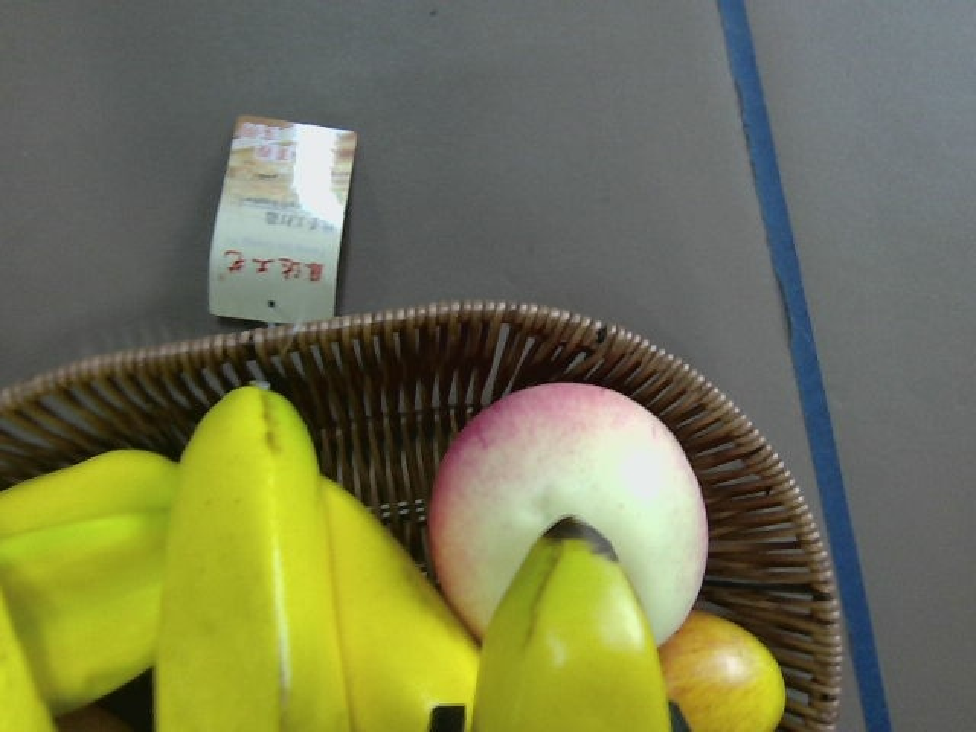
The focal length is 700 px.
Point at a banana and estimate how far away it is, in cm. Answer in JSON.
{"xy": [571, 664], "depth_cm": 11.8}
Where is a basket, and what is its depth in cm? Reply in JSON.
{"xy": [385, 385], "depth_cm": 23.4}
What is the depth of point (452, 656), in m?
0.179
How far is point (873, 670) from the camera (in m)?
0.269
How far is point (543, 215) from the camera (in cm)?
25.9
